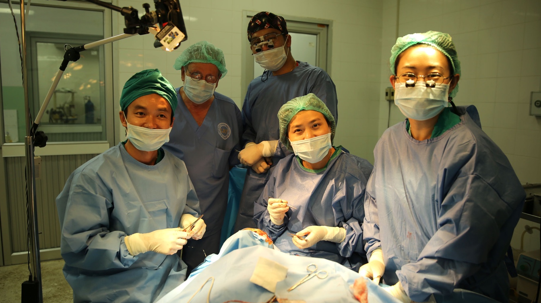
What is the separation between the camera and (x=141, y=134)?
1693 millimetres

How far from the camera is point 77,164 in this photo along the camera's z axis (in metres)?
3.69

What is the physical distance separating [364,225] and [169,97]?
1.08 metres

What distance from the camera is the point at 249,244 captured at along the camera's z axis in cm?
159

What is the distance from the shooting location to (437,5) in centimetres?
395

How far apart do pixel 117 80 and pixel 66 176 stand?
105 cm

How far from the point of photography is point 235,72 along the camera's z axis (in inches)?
160

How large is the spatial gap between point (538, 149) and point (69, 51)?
3326 mm

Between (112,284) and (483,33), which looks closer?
(112,284)

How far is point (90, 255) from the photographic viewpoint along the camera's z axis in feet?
4.99

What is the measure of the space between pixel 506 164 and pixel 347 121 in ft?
11.1

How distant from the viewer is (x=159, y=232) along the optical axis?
5.20ft

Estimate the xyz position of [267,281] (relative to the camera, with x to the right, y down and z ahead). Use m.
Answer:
(-0.01, 0.45, 1.31)

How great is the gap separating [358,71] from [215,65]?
2869 millimetres

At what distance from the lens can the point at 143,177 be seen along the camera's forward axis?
5.70 feet

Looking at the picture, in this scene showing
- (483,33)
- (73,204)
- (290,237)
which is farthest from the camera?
(483,33)

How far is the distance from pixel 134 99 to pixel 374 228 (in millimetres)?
1225

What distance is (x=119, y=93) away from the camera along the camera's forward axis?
3661mm

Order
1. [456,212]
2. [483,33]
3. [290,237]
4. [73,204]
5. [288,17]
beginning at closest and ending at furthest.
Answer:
[456,212] < [73,204] < [290,237] < [483,33] < [288,17]

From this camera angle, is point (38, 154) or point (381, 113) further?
point (381, 113)

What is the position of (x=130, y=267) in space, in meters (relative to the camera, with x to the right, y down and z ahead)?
(-0.60, 0.50, 1.63)

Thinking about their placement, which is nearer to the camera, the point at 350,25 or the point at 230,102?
the point at 230,102

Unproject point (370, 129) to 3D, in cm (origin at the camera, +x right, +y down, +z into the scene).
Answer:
(127, -28, 485)
